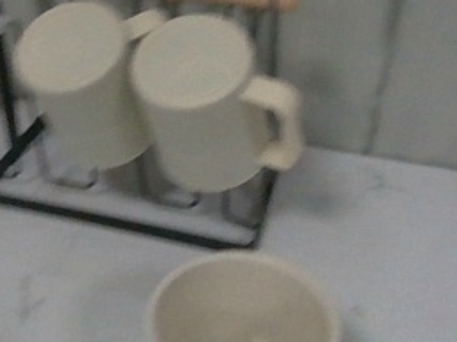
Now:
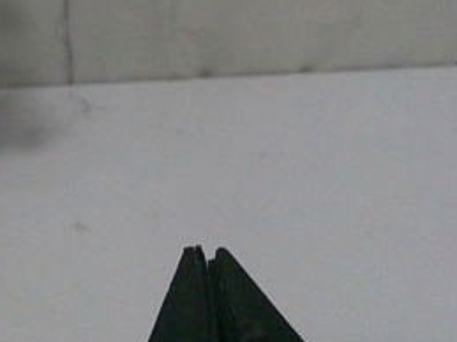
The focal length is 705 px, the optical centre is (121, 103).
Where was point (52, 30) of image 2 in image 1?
[362, 101]
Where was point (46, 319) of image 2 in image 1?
out of view
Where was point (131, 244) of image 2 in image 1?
out of view
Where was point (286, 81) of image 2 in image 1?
out of view
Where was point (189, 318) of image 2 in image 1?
on the gripper
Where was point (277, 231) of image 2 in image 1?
out of view
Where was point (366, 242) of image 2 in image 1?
out of view
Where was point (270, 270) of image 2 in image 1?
out of view
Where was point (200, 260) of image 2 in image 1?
on the gripper
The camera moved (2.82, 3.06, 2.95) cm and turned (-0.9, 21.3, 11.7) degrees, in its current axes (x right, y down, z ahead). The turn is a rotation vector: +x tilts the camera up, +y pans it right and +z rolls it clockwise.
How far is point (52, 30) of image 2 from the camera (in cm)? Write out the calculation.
Same point in image 1: (362, 101)
Lens distortion: small
Without the rotation = (362, 101) rotated by (0.9, -21.3, -11.7) degrees = (87, 70)
Shift in y = 70 - 30 = 40 px
Pixels from centre = 70 - 103 = -33 px
Depth = (focal length × move down - pixels from centre × move ahead) / shift = (705 × 3.06 - (-33) × 2.95) / 40 = (2157.3 - (-97.35)) / 40 = 2254.65 / 40 = 56.4 cm
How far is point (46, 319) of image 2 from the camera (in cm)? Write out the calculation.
Same point in image 1: out of view, so can't triangulate
Depth by eye ≈ 39.8 cm
